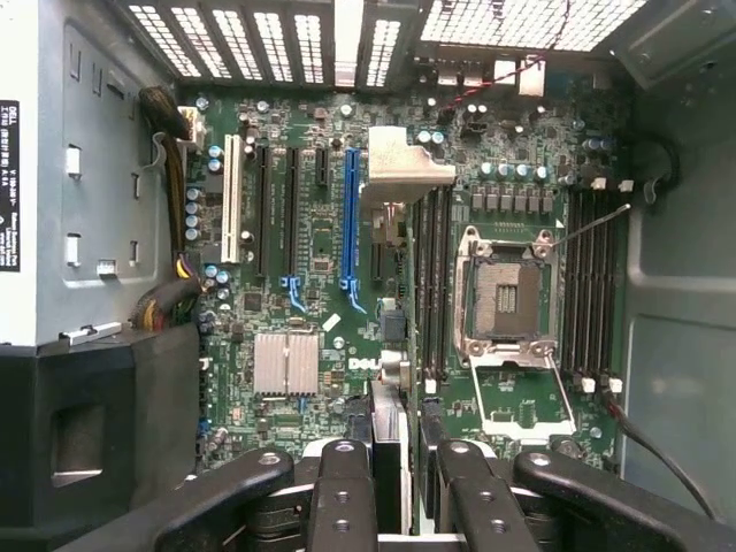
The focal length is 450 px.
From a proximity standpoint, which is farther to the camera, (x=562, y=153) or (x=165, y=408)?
(x=562, y=153)

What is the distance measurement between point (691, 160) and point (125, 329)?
0.349 meters

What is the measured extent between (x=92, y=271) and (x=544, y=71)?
0.310 meters

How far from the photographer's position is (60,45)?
0.600 ft

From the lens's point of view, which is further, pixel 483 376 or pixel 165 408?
pixel 483 376

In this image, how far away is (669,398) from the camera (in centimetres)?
28.9

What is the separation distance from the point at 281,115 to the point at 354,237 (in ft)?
0.328

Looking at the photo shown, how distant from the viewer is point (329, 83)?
0.305 metres

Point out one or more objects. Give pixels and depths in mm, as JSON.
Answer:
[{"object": "motherboard", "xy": [301, 247], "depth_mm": 320}, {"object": "gpu", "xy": [388, 435], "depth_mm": 129}]

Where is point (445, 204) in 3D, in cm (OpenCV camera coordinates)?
(5.6, -5.5, 32.1)

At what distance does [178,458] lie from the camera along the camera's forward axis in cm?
26.2

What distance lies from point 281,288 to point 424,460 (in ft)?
0.715

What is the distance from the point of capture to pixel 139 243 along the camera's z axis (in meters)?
0.263

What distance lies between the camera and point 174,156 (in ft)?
0.946

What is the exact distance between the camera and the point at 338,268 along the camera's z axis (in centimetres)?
32.1

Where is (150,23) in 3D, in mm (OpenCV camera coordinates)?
(-112, -134, 232)

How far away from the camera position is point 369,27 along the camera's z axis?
23.2 centimetres

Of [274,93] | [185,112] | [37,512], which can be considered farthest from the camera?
[274,93]
